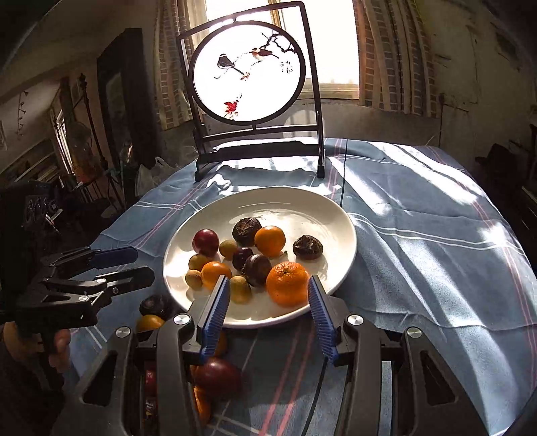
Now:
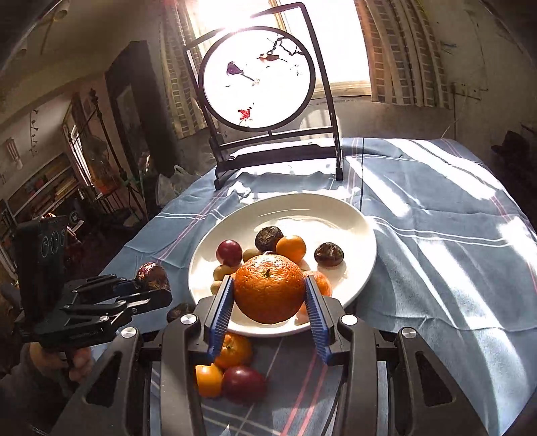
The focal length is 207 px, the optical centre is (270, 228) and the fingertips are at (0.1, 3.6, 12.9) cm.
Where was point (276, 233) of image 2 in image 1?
[255, 225]
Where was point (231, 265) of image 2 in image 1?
[207, 255]
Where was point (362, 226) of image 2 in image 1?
[343, 222]
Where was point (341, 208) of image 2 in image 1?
[323, 204]
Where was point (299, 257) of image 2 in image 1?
[277, 248]
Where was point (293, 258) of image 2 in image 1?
[271, 250]
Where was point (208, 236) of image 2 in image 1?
[185, 225]
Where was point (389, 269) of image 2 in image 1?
[368, 264]
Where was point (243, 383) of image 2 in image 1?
[217, 376]
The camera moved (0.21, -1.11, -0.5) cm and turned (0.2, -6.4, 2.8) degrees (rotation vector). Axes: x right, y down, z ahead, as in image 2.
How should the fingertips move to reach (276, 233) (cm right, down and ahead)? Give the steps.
In image 1: (255, 225)
Lens distortion: small
Corrected for the turn = (255, 225) rotated by (-0.2, 6.4, -2.8) degrees = (278, 226)
Shift in y = 226 − 233 = -7 px, too small to triangulate
Estimated depth ≈ 29.5 cm
Right of the camera = (x − centre x) × depth ÷ focal length = (276 − 270) × 29.5 ÷ 207 = 0.9 cm
Down from the camera = (y − centre y) × depth ÷ focal length = (233 − 228) × 29.5 ÷ 207 = 0.7 cm
Offset = (right, down, depth) − fingertips = (0.9, 0.7, 29.5) − (0.1, 3.6, 12.9) = (0.8, -2.9, 16.6) cm
Is that point where the fingertips would close? no
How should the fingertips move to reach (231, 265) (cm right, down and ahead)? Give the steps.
In image 1: (207, 255)
Lens distortion: small
Corrected for the turn = (207, 255) rotated by (-0.2, 6.4, -2.8) degrees = (233, 257)
Shift in y = 257 − 265 = -8 px, too small to triangulate
Estimated depth ≈ 27.9 cm
Right of the camera ≈ -5.4 cm
Down from the camera ≈ 5.1 cm
Offset = (right, down, depth) − fingertips = (-5.4, 5.1, 27.9) − (0.1, 3.6, 12.9) = (-5.5, 1.5, 15.0) cm
Is that point where the fingertips would close? no
